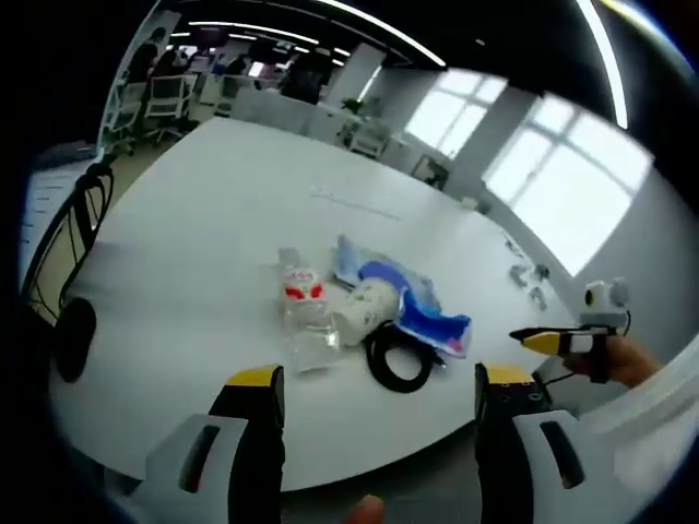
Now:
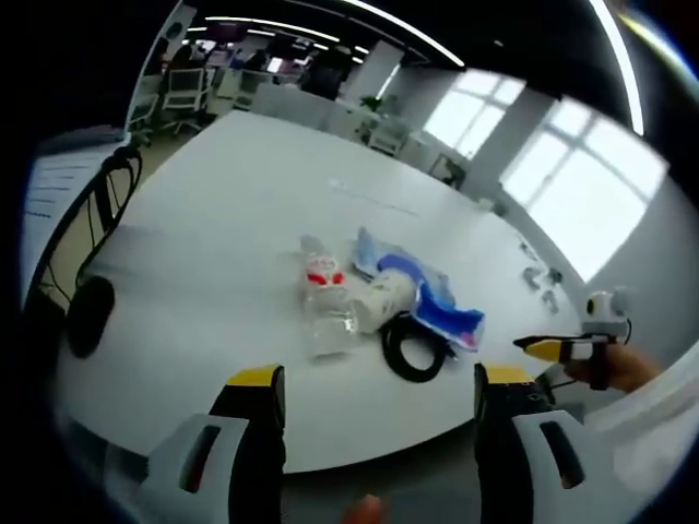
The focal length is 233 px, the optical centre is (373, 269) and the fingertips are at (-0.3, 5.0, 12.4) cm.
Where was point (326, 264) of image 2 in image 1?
[303, 277]
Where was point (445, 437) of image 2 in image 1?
[435, 447]
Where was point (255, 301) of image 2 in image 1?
[235, 317]
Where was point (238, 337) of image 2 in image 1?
[220, 354]
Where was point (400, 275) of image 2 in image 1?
[382, 284]
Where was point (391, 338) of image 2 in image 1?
[375, 349]
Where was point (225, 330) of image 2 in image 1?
[207, 346]
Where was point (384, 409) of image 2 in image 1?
[372, 423]
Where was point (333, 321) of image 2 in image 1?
[313, 336]
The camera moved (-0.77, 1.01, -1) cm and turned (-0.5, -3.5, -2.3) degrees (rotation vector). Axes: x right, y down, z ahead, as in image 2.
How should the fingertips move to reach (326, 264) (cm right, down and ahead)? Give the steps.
In image 1: (303, 277)
Lens distortion: small
Corrected for the turn = (303, 277) rotated by (0.5, 3.5, 2.3) degrees = (318, 272)
Disparity in x = 318 - 326 = -8 px, too small to triangulate
Depth by eye: about 28.8 cm
Right of the camera: about -6.0 cm
Down from the camera: about -0.6 cm
Offset = (right, down, depth) - fingertips = (-6.0, -0.6, 28.8) - (-0.3, 5.0, 12.4) = (-5.7, -5.6, 16.4) cm
Would closing now pinch that exact spot? no
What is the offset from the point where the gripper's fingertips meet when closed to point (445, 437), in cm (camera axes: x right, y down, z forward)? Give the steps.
In image 1: (435, 447)
Lens distortion: too large to triangulate
Depth by eye: about 25.0 cm
Right of the camera: about 10.0 cm
Down from the camera: about 23.4 cm
Offset = (right, down, depth) - fingertips = (10.0, 23.4, 25.0) - (-0.3, 5.0, 12.4) = (10.3, 18.4, 12.6) cm
Would closing now pinch that exact spot? no
